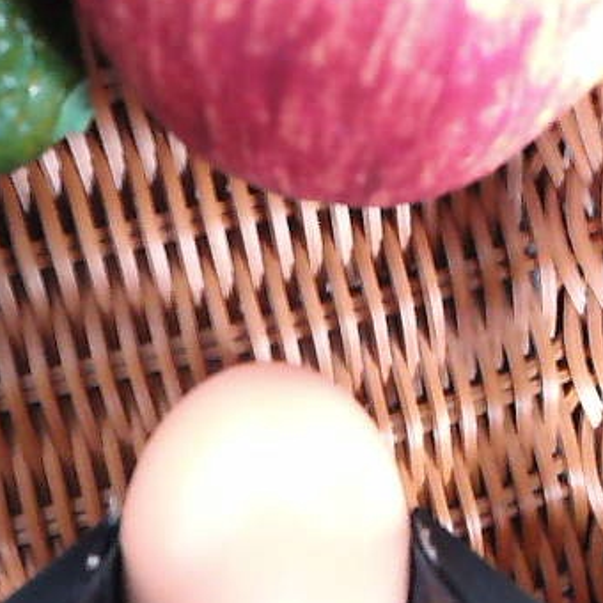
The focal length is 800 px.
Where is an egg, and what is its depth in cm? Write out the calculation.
Location: (263, 520)
Endpoints: (123, 562), (408, 562)
Size in the image = 408 − 123 = 285 px
Physical size ≈ 3.9 cm
Distance from the camera = focal length × physical size ÷ size in the image = 800 × 3.9 ÷ 285 = 10.9 cm
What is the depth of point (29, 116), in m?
0.103
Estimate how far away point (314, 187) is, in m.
0.093
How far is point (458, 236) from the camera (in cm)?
14.0
